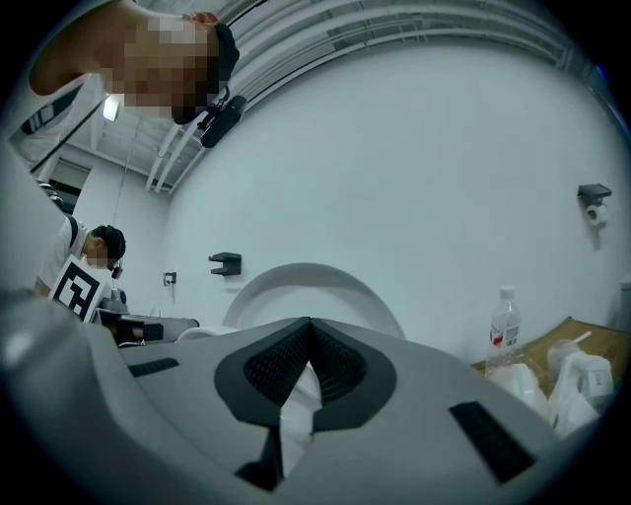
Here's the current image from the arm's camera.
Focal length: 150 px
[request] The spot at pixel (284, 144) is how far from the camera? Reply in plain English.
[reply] I'd say 0.720 m.
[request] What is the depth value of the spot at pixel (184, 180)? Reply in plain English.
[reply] Its depth is about 1.645 m.
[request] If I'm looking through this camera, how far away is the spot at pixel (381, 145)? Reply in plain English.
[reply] Close to 0.465 m.
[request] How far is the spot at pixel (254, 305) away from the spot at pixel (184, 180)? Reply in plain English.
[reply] Around 2.468 m.
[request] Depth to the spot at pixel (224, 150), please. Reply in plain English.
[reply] It's roughly 1.129 m from the lens.
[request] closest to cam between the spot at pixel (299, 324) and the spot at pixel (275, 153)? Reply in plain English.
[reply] Closer: the spot at pixel (299, 324)
